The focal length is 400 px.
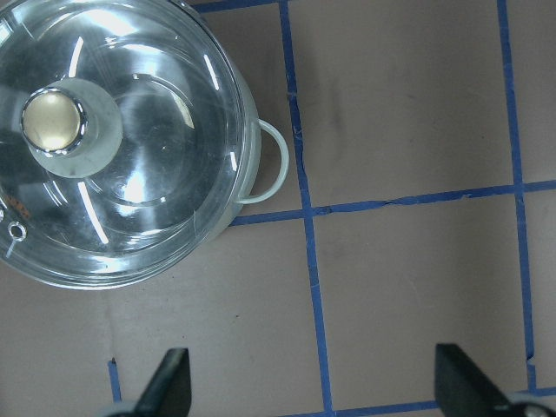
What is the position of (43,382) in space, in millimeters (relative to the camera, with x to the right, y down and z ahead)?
(-280, 206, 475)

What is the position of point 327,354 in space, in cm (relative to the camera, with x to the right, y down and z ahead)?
(5.4, 16.8, 46.6)

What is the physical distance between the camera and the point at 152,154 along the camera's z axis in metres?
0.352

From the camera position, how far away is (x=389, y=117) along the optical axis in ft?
1.470

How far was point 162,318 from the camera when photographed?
0.467m

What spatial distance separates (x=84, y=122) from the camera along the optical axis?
26.3 centimetres

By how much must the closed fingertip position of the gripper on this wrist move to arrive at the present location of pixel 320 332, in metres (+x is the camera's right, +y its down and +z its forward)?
(0.035, 0.085, 0.304)

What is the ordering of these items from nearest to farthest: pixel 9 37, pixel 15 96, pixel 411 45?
pixel 9 37 → pixel 15 96 → pixel 411 45

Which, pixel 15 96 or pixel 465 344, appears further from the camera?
pixel 465 344

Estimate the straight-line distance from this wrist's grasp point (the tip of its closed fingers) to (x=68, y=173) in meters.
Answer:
0.224

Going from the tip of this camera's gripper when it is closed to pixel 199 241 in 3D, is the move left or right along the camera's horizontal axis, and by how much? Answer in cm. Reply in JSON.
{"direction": "left", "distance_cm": 7.7}

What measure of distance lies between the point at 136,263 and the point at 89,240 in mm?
49

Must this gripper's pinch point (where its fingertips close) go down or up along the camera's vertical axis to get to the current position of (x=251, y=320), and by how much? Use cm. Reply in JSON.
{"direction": "down", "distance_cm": 7.1}

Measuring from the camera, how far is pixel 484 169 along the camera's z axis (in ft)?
1.475

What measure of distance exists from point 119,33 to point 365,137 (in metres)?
0.265

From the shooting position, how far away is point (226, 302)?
0.464 m

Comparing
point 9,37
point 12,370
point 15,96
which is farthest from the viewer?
point 12,370

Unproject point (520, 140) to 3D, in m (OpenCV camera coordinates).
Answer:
(0.267, -0.076, 0.447)

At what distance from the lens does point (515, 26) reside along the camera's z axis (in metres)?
0.439

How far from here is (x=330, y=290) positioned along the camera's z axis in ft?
1.513

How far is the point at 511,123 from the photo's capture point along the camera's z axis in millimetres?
446

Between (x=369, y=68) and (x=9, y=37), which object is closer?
(x=9, y=37)

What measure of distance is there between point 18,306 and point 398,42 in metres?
0.527

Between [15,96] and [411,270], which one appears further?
[411,270]

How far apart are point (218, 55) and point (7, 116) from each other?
0.654ft

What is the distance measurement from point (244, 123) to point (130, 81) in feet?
0.375
